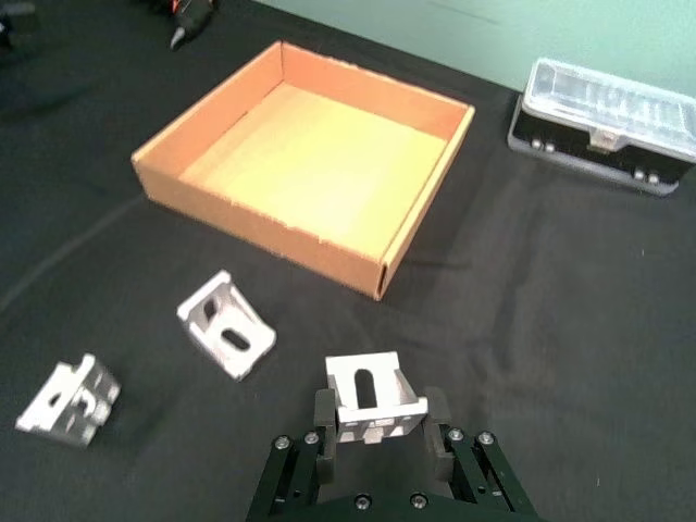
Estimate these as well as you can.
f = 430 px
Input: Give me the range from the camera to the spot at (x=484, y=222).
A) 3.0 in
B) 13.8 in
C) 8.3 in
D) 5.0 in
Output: B
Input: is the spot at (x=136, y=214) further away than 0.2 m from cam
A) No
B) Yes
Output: B
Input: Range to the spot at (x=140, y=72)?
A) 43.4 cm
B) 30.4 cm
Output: A
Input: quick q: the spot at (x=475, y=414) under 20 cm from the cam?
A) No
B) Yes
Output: A
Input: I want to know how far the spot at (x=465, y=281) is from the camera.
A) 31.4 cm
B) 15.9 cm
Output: A
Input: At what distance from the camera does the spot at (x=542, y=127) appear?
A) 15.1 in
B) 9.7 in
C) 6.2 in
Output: A
